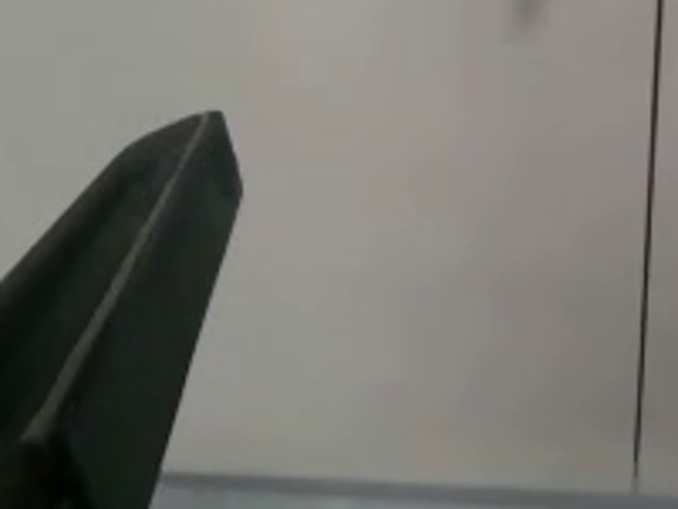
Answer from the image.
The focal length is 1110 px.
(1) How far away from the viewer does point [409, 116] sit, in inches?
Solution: The depth of point [409, 116] is 21.2 inches.
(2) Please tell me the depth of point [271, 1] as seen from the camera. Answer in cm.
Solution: The camera sees point [271, 1] at a depth of 50.3 centimeters.
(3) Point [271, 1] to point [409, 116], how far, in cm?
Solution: The distance from point [271, 1] to point [409, 116] is 8.6 centimeters.
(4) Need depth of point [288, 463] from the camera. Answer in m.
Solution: Relative to the camera, point [288, 463] sits at a depth of 0.781 meters.
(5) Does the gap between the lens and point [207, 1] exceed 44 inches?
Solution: No.
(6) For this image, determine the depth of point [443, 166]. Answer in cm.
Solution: From the viewpoint of this photo, point [443, 166] is 55.8 centimeters away.
